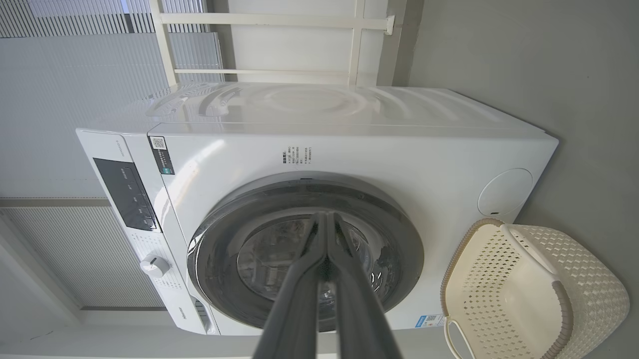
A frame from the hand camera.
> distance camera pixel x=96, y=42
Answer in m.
It's about 0.988 meters away.
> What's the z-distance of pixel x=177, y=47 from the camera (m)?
Depth: 1.034 meters.
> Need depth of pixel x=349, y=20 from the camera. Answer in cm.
I'd estimate 98.7 centimeters.
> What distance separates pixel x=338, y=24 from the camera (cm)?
Its depth is about 99.1 centimeters.
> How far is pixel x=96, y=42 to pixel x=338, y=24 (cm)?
Approximately 104.5 centimeters.
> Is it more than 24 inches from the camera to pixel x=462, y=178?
Nope.
